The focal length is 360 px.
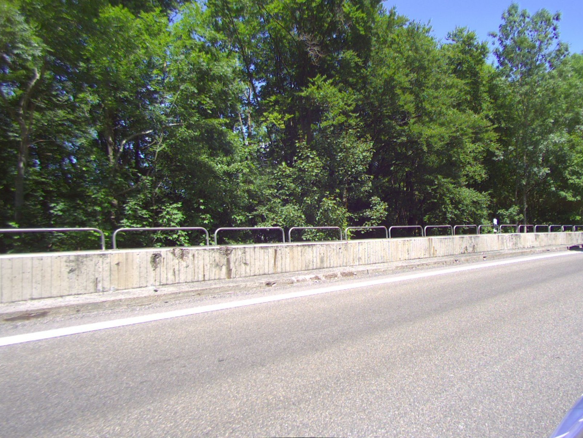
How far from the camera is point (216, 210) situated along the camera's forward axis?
48.4 ft

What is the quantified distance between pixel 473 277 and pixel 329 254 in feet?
12.1

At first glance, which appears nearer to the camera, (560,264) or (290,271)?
(290,271)

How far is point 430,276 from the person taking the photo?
9195mm

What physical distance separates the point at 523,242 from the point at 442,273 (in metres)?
10.4

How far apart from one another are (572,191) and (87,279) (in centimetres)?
3580

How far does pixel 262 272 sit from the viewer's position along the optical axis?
8.55 meters

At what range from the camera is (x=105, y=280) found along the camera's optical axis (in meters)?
6.56

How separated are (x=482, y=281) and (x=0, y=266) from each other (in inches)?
370

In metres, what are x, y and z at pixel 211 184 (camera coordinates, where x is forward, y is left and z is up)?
(14.13, 3.10, 1.31)

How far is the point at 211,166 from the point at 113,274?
30.4ft

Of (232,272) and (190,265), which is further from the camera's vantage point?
(232,272)

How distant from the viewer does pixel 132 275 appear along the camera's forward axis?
6.86 metres

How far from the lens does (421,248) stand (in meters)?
12.4

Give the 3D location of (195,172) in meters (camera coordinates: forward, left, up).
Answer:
(13.42, 3.50, 1.64)

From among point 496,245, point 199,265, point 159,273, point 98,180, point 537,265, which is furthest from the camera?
point 496,245

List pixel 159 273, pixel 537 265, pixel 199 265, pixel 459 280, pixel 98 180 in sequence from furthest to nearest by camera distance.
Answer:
1. pixel 537 265
2. pixel 98 180
3. pixel 459 280
4. pixel 199 265
5. pixel 159 273

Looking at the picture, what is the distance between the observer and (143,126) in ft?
36.6

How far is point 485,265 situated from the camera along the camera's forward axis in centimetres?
1141

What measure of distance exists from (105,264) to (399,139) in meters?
17.0

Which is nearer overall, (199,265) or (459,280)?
(199,265)

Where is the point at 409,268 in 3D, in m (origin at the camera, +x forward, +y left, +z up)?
(10.51, -3.45, -1.39)

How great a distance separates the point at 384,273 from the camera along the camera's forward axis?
9598 mm
